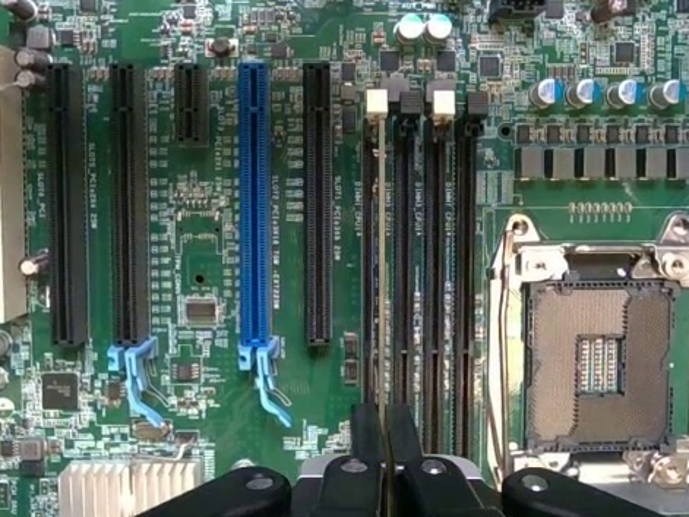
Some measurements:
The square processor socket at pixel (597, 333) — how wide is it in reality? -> roughly 0.049 metres
